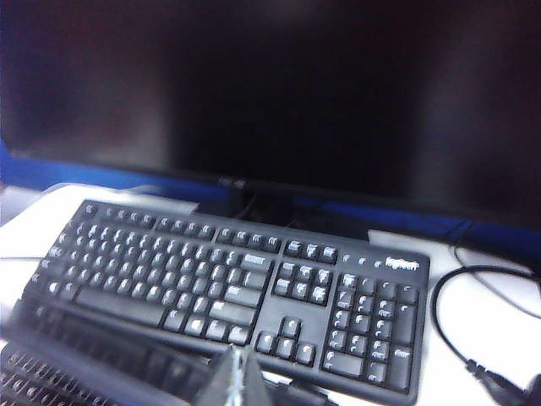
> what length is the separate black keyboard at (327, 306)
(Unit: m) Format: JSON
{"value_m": 0.435}
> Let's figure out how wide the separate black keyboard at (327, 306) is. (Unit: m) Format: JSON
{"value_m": 0.145}
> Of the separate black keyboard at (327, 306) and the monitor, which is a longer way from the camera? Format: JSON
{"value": "separate black keyboard"}
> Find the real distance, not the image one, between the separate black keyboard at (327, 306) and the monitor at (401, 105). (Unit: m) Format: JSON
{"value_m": 0.204}
